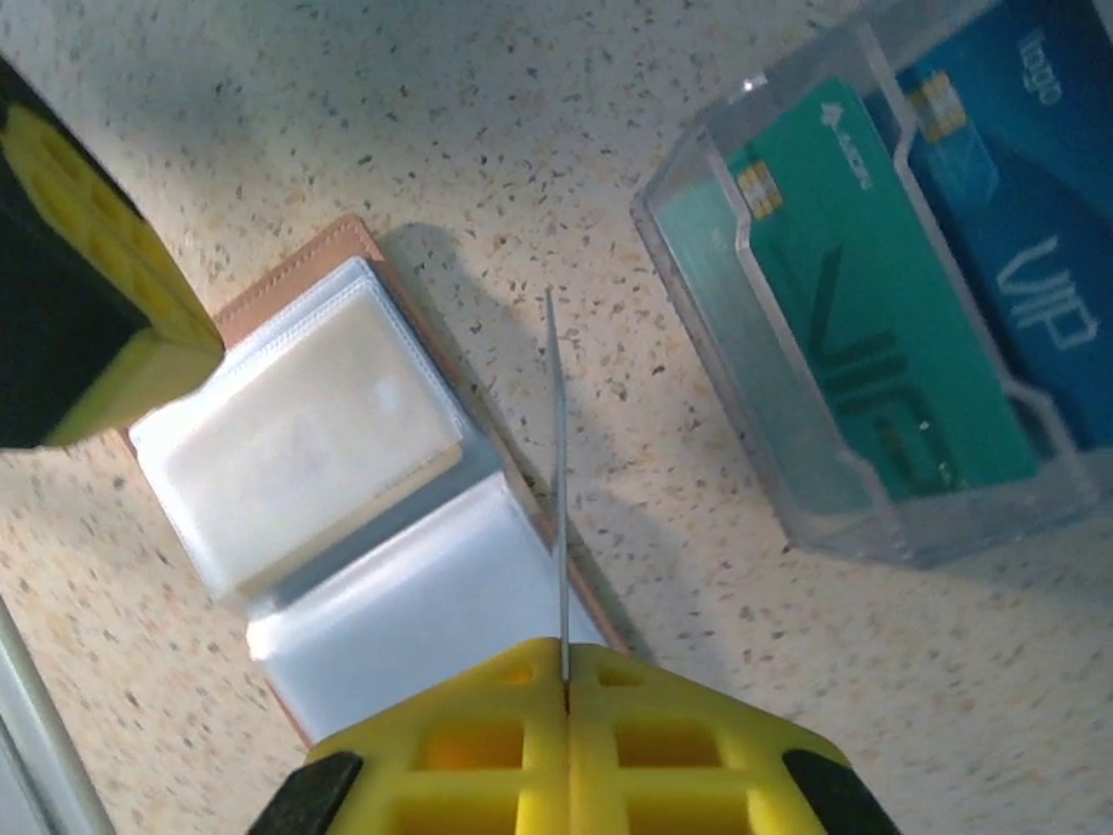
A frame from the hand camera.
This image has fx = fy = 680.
Lengthwise, the thin credit card at (x=863, y=291) comes in at around 8.6 cm.
The width of the thin credit card at (x=863, y=291) is 3.4 cm.
